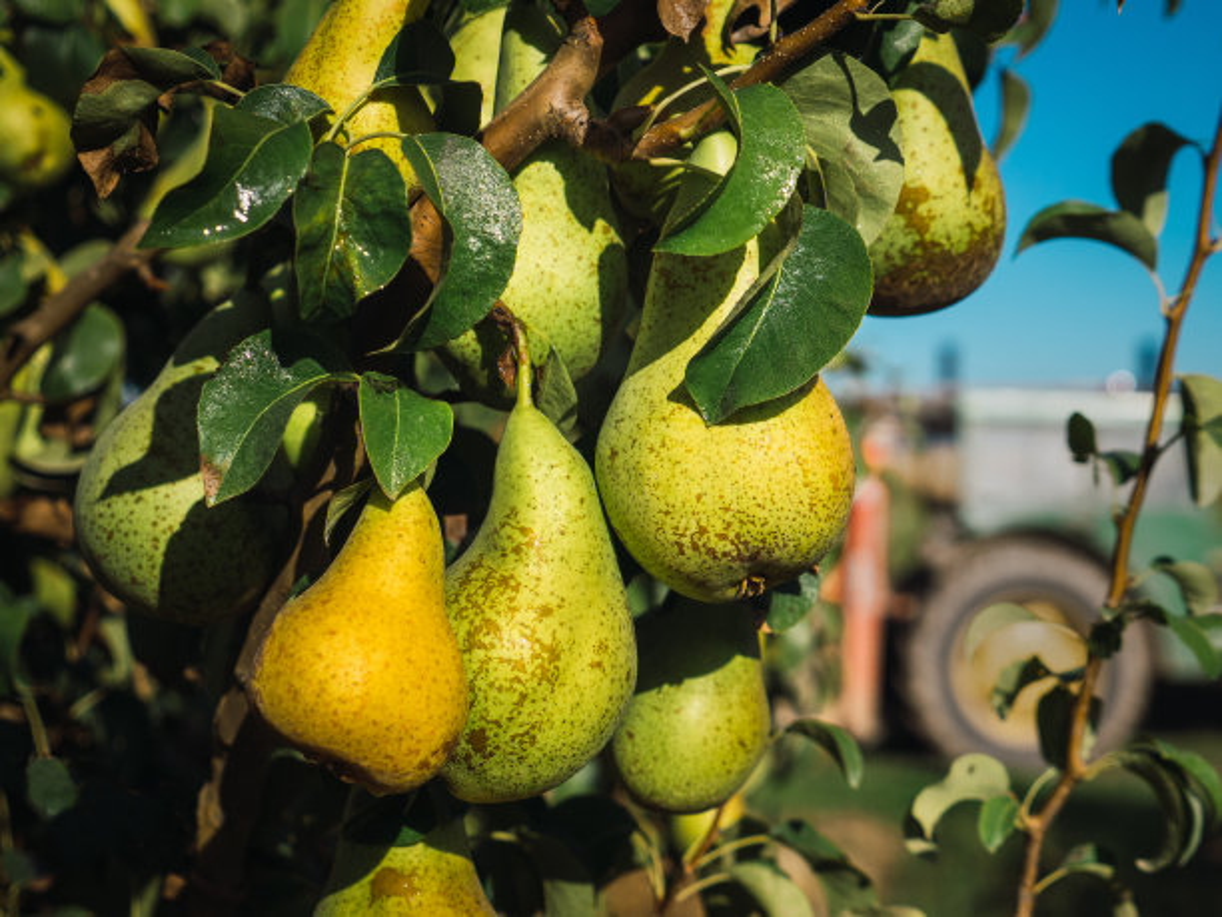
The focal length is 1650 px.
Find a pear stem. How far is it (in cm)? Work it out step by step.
Location: (522, 364)
Edges: (516, 318), (526, 406)
Size in the image = sqrt((526 - 516)**2 + (406 - 318)**2) = 89 px
Real size ~ 2.5 cm
Depth = focal length * real size / size in the image = 1650 * 2.5 / 89 = 46.3 cm
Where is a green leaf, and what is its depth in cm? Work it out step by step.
Location: (787, 320)
Edges: (703, 416), (859, 236)
Size in the image = sqrt((859 - 703)**2 + (416 - 236)**2) = 238 px
Real size ~ 6.3 cm
Depth = focal length * real size / size in the image = 1650 * 6.3 / 238 = 43.7 cm
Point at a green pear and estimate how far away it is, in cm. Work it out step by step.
Location: (719, 468)
Edges: (695, 152), (747, 592)
Size in the image = sqrt((747 - 695)**2 + (592 - 152)**2) = 443 px
Real size ~ 12.1 cm
Depth = focal length * real size / size in the image = 1650 * 12.1 / 443 = 45.1 cm
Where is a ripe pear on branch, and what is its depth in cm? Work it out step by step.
Location: (538, 618)
Edges: (522, 342), (530, 794)
Size in the image = sqrt((530 - 522)**2 + (794 - 342)**2) = 452 px
Real size ~ 12.3 cm
Depth = focal length * real size / size in the image = 1650 * 12.3 / 452 = 44.9 cm
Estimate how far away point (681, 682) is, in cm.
54.1
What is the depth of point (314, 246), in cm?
42.0
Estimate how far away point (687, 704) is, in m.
0.541
